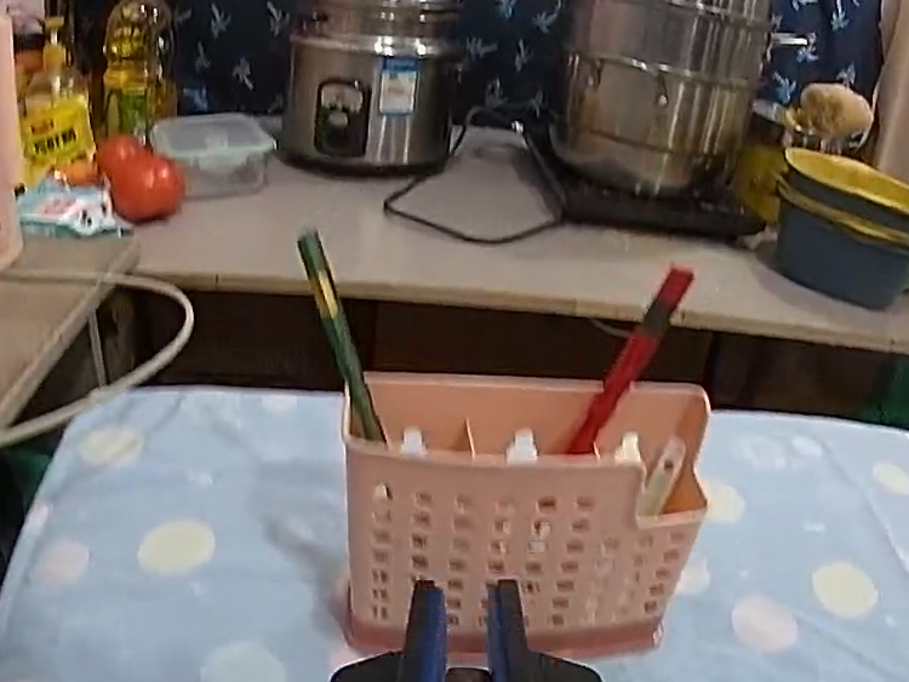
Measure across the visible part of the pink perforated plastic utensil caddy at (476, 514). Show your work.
Physical size ≈ 17.6 cm
Edges: (348, 509), (699, 523)
Size in the image = sqrt((699 - 348)^2 + (523 - 509)^2) = 351 px
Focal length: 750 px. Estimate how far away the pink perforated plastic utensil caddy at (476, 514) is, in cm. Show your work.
Depth = focal length * physical size / size in the image = 750 * 17.6 / 351 = 37.6 cm
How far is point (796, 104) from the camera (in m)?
1.092
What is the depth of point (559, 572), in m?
0.372
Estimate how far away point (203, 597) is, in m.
0.419
